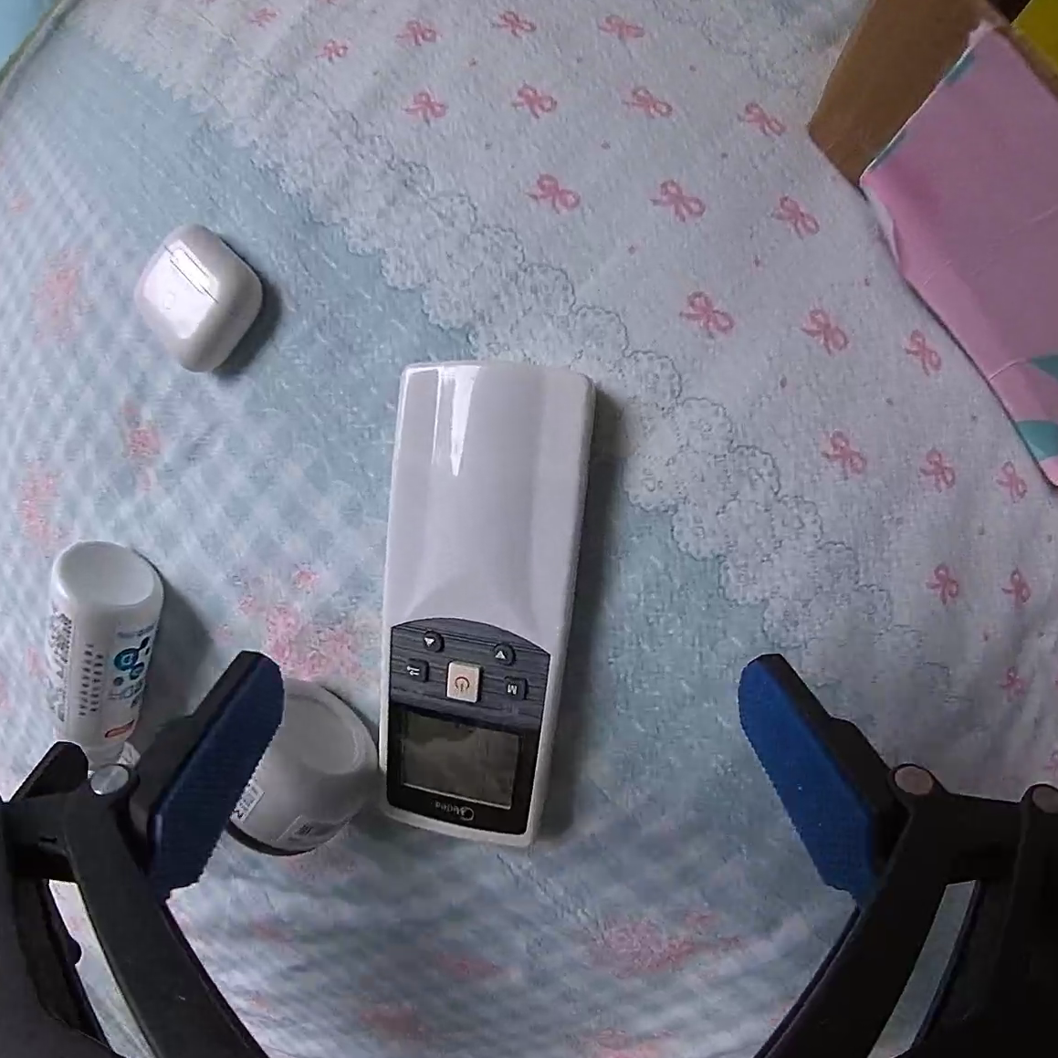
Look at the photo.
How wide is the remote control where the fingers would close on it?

Somewhere near 5.7 centimetres.

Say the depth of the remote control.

The depth is 15.9 centimetres.

